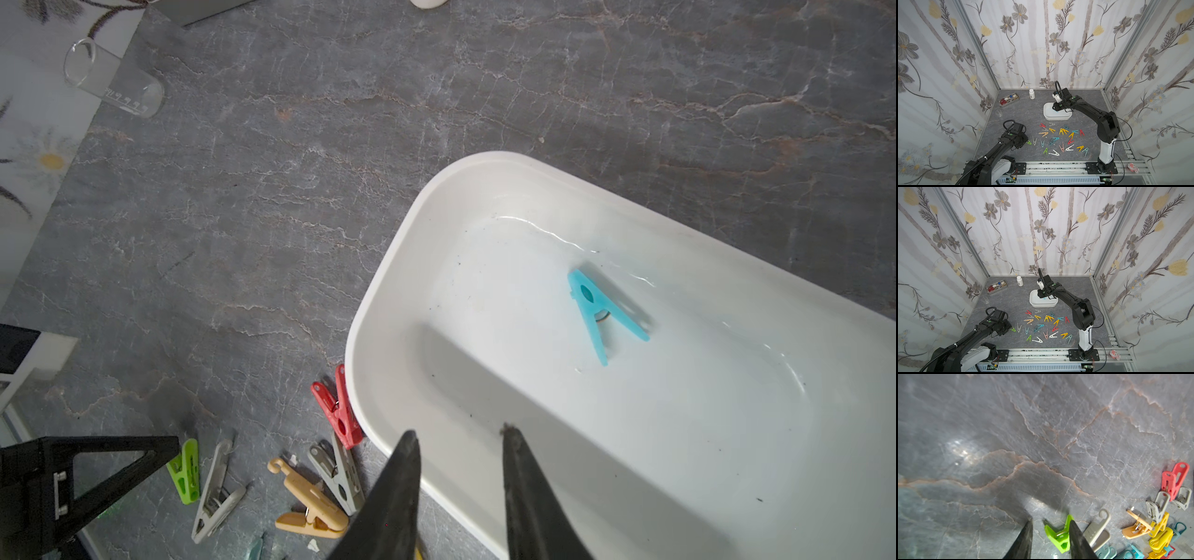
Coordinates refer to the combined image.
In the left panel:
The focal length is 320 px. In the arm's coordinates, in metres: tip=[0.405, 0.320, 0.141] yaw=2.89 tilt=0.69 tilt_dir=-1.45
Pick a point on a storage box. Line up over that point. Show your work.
Storage box: pixel (387, 273)
Where the gripper would land: (509, 386)
Offset right in the image ≈ -0.057 m
Offset up in the image ≈ 0.063 m
Image right, in the arm's axes = (cos(yaw), sin(yaw)) = (cos(2.89), sin(2.89)) = (-0.969, 0.249)
Image up, in the arm's axes = (-sin(yaw), cos(yaw)) = (-0.249, -0.969)
Move = offset right × image right + offset up × image up = -0.057 × (-0.969, 0.249) + 0.063 × (-0.249, -0.969) = (0.040, -0.075) m
New position = tip + move = (0.405, 0.320) + (0.040, -0.075) = (0.445, 0.245) m
Distance to move = √(0.040² + (-0.075)²) = 0.085 m
Lined up to begin with (within 0.02 m)? 0.085 ≥ 0.02, so no
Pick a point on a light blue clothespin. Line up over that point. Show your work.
Light blue clothespin: pixel (600, 309)
Where the gripper would land: (509, 386)
Offset right in the image ≈ 0.057 m
Offset up in the image ≈ 0.046 m
Image right, in the arm's axes = (cos(yaw), sin(yaw)) = (cos(2.89), sin(2.89)) = (-0.969, 0.249)
Image up, in the arm's axes = (-sin(yaw), cos(yaw)) = (-0.249, -0.969)
Move = offset right × image right + offset up × image up = 0.057 × (-0.969, 0.249) + 0.046 × (-0.249, -0.969) = (-0.067, -0.030) m
New position = tip + move = (0.405, 0.320) + (-0.067, -0.030) = (0.338, 0.290) m
Distance to move = √((-0.067)² + (-0.030)²) = 0.073 m
Lined up to begin with (within 0.02 m)? 0.073 ≥ 0.02, so no
